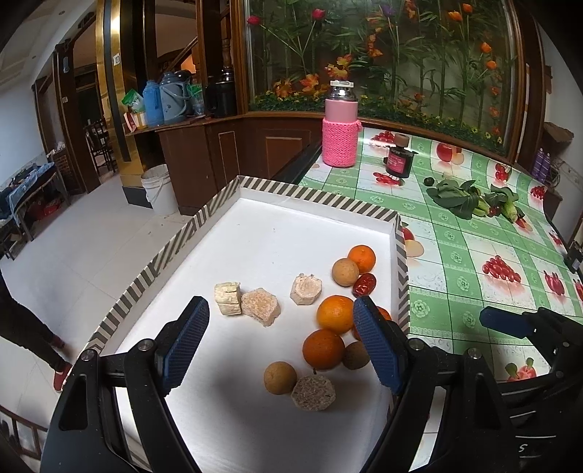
The distance separating the striped-rim cardboard tray at column 313, row 198 and the wrinkled red date at column 363, row 285 is roughly 13.6 cm.
Between the striped-rim cardboard tray at column 313, row 198 and the wrinkled red date at column 363, row 285, the object deeper in the scene is the striped-rim cardboard tray.
Of the spot at column 124, row 235 and the spot at column 253, row 131, the shallower in depth is the spot at column 253, row 131.
The 3D distance between the spot at column 302, row 277 and the spot at column 125, row 206 comes to 243.3 cm.
Of the spot at column 302, row 277 and the spot at column 327, row 85, the lower depth value goes to the spot at column 302, row 277.
Of the spot at column 187, row 274 and the spot at column 125, row 206, the more remote from the camera is the spot at column 125, row 206.
The spot at column 366, row 308 is at a depth of 9.9 cm.
